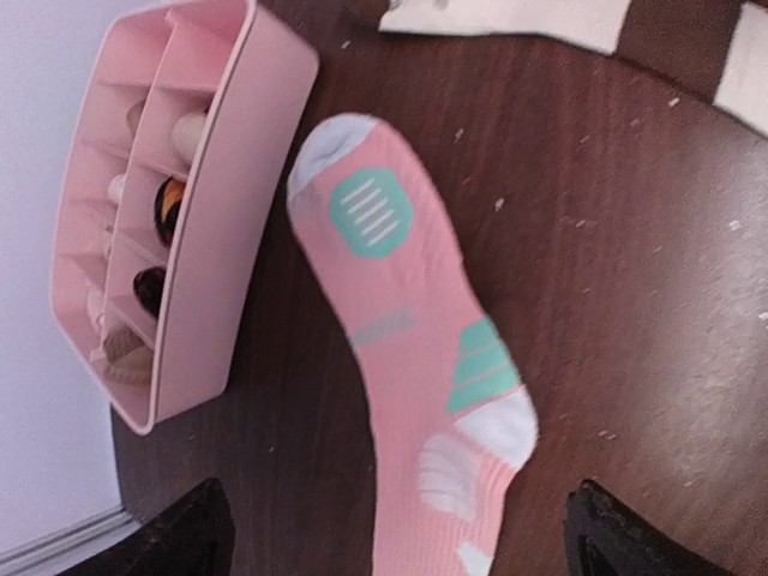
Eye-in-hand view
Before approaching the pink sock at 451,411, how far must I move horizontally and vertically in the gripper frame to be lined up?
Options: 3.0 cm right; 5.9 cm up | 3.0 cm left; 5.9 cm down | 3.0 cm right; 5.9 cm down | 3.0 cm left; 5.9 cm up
3.0 cm right; 5.9 cm down
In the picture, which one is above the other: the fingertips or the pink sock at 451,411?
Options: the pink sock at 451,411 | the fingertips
the pink sock at 451,411
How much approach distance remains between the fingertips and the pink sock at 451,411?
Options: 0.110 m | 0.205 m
0.110 m
